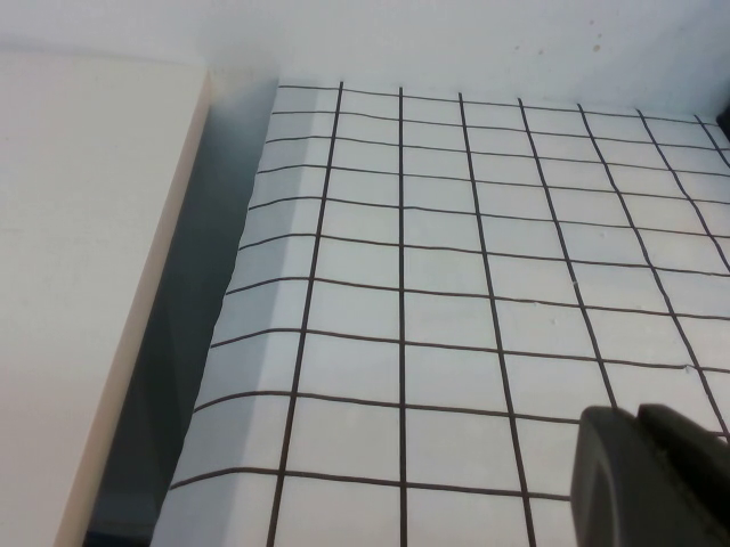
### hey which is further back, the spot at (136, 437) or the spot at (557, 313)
The spot at (136, 437)

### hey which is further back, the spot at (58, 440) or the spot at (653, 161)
The spot at (653, 161)

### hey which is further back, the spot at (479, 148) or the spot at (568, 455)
The spot at (479, 148)

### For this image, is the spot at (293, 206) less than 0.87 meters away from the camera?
Yes

